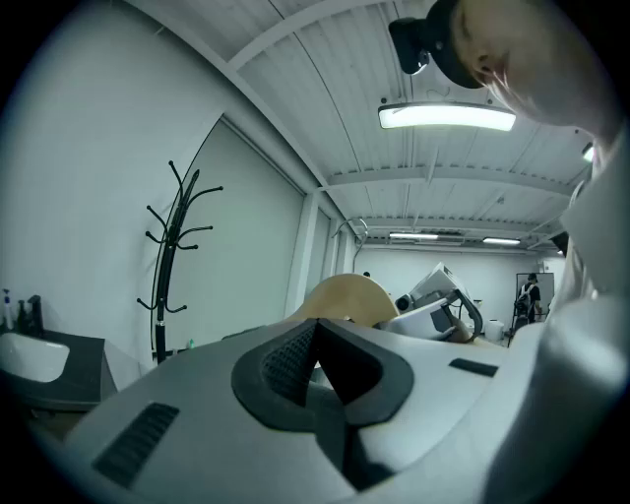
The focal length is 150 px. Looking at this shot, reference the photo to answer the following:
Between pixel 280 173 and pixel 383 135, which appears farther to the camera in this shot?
pixel 280 173

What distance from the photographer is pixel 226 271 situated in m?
1.20

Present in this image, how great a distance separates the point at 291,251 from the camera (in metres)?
2.03

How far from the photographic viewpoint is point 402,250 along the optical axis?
396.7cm

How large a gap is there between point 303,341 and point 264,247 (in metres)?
1.61

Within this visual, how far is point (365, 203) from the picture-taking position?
278.4 cm

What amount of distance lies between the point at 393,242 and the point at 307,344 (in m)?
4.54

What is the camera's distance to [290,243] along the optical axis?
200.7 centimetres

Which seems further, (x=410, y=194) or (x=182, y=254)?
(x=410, y=194)

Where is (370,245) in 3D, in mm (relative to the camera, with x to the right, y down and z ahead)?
(1665, -142, 4404)

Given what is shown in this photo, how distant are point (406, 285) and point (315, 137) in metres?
4.02

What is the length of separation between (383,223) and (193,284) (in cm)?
350.2

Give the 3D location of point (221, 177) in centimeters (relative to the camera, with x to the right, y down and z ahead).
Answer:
(-81.5, -62.8, 108.5)

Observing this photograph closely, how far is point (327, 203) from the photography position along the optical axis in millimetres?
2529

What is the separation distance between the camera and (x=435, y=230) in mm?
3204

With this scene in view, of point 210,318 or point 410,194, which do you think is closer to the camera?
point 210,318

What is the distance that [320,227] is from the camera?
107.33 inches

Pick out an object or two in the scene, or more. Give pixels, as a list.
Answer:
- hanger (168,251)
